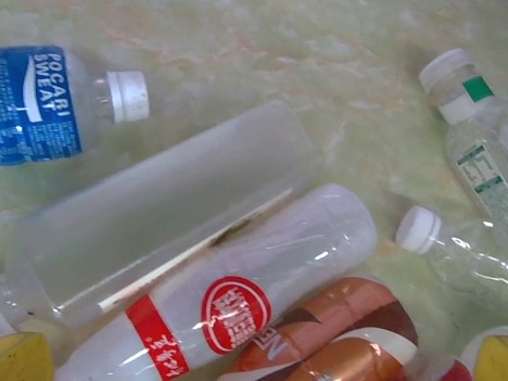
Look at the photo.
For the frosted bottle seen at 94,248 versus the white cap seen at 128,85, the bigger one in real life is the frosted bottle.
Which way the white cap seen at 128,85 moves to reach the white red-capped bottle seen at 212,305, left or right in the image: right.
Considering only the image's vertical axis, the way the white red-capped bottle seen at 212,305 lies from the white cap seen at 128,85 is down.
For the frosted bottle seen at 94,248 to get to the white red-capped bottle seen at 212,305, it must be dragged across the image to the right.
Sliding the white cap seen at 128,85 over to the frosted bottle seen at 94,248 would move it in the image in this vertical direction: down.
